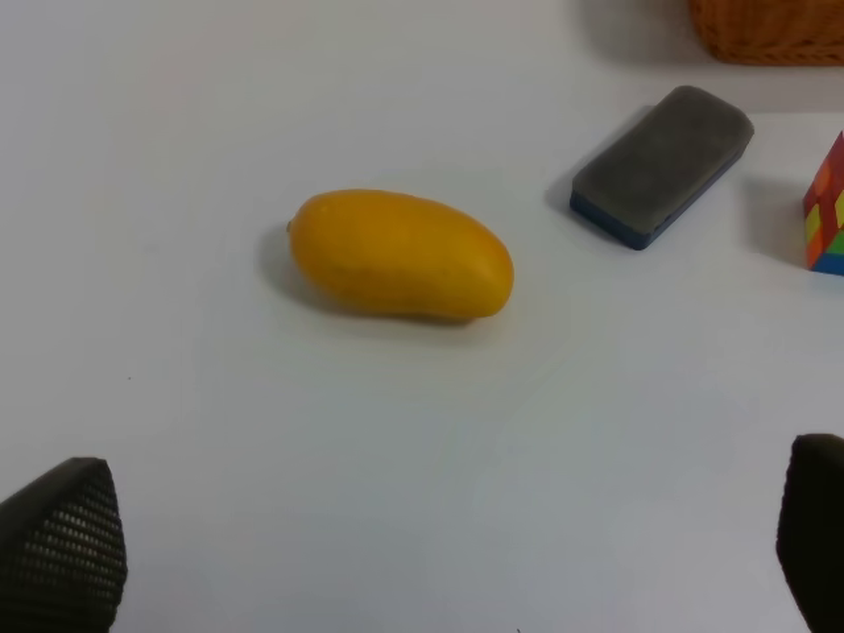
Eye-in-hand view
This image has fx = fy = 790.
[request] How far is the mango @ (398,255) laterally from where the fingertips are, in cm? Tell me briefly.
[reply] Should be 1.2 cm left.
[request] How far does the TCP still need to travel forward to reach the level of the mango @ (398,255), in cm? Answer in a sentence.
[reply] It's 19.6 cm.
